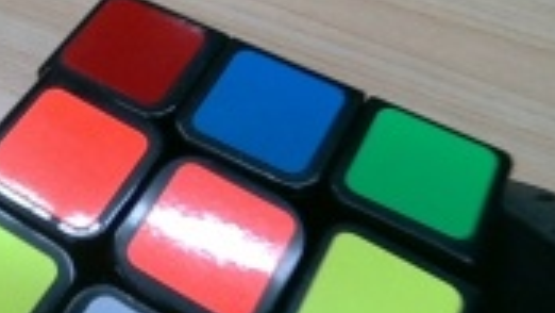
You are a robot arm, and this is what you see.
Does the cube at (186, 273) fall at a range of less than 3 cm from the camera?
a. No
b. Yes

a

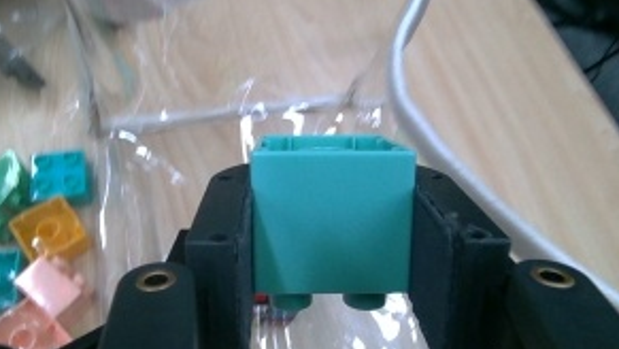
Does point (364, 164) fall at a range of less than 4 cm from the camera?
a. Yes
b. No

b

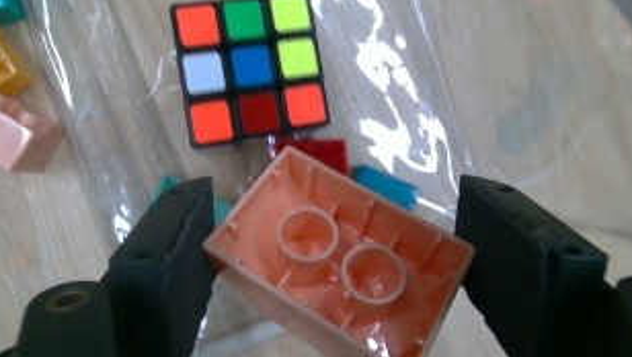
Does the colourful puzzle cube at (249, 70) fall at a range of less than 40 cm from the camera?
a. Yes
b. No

a

